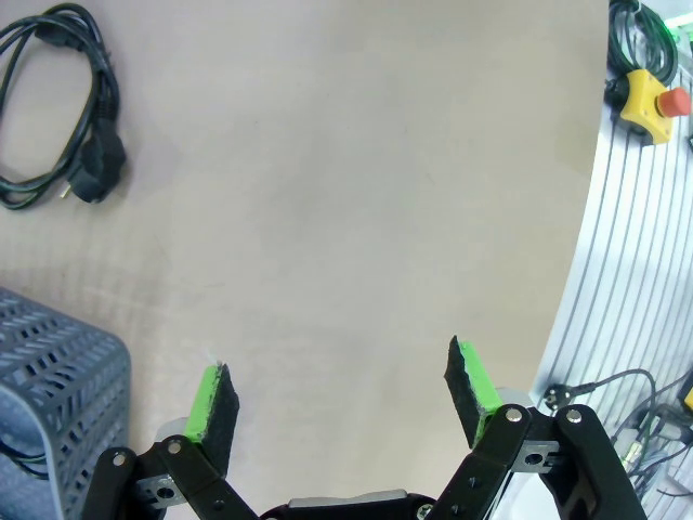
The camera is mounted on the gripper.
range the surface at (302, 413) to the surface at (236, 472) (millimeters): 78
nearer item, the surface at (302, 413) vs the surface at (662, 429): surface at (302, 413)
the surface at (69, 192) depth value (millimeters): 232
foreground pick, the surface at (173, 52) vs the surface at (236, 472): surface at (173, 52)
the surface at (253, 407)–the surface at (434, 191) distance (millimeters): 197
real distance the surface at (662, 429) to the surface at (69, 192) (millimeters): 782
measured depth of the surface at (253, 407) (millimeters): 264
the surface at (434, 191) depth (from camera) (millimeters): 258
